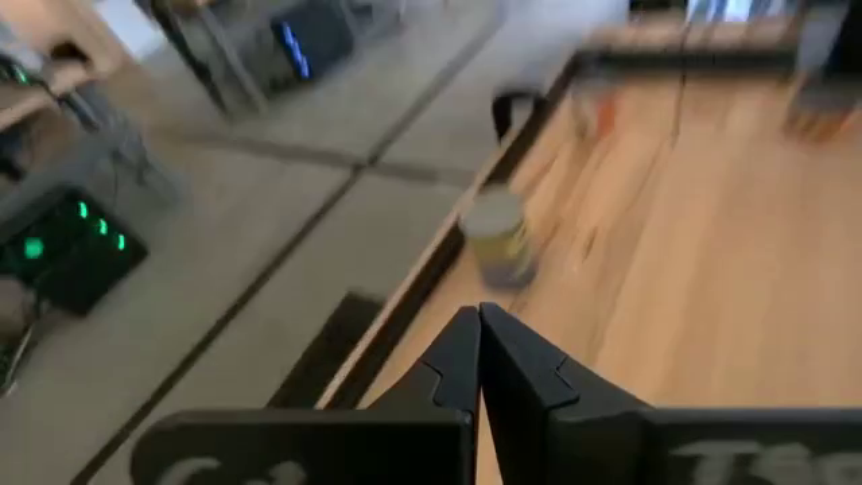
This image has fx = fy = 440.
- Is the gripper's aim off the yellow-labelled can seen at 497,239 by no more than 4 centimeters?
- no
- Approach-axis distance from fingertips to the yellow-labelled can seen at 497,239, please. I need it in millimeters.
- 311 millimeters
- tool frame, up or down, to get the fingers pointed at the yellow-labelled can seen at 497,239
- down
